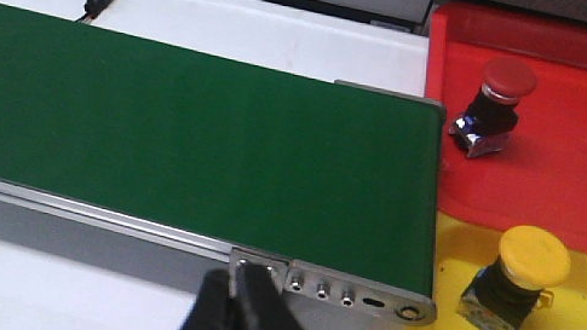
Question: Looking at this photo, is the yellow button seen at (x=535, y=256) or the red tray seen at (x=554, y=180) farther from where the picture was taken? Tell me briefly.
Answer: The red tray.

Question: What's the minimum gripper opening that fits around the yellow button seen at (x=535, y=256)? Tell me briefly.
Answer: 0.037 m, roughly.

Question: would the red button seen at (x=508, y=77) be more than 0.086 m across
(Y/N)
Answer: N.

Question: Distance between the yellow button seen at (x=535, y=256) and the green conveyor belt seen at (x=262, y=158) please
Tell me briefly.
Answer: roughly 0.163 m

